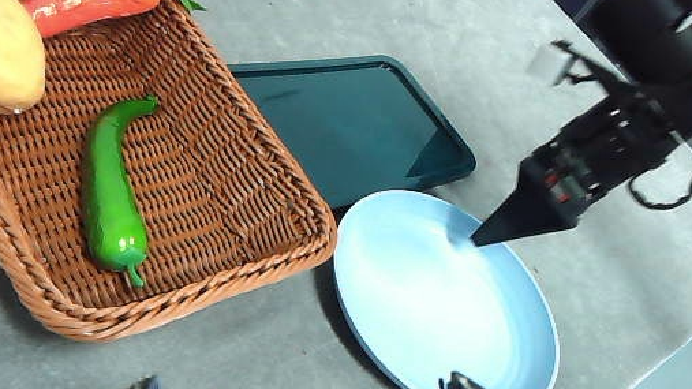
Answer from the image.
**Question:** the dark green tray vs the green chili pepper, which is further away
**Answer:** The dark green tray

